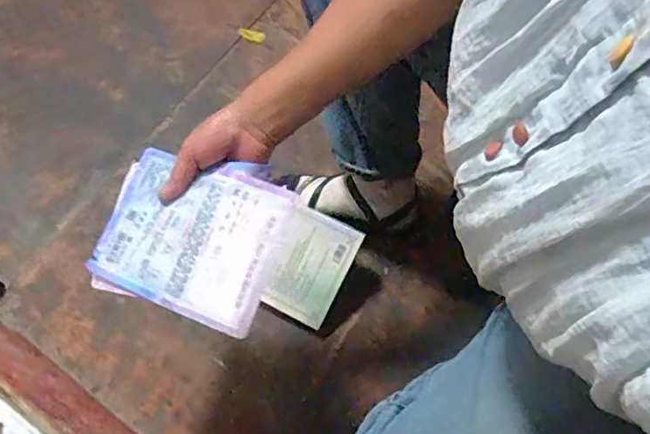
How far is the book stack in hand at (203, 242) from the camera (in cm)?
48.1
